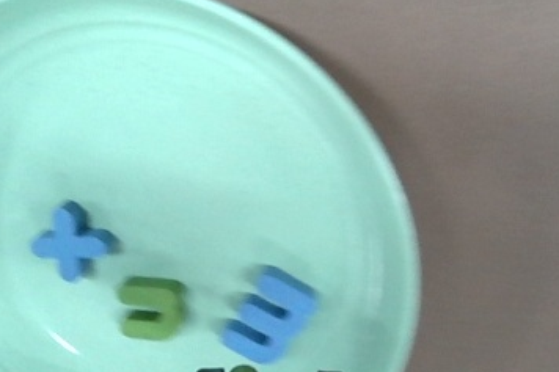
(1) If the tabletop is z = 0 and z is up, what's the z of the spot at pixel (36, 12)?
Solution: 1.8 cm.
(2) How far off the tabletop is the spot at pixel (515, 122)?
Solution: 0.0 cm.
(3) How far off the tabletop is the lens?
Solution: 20.9 cm.
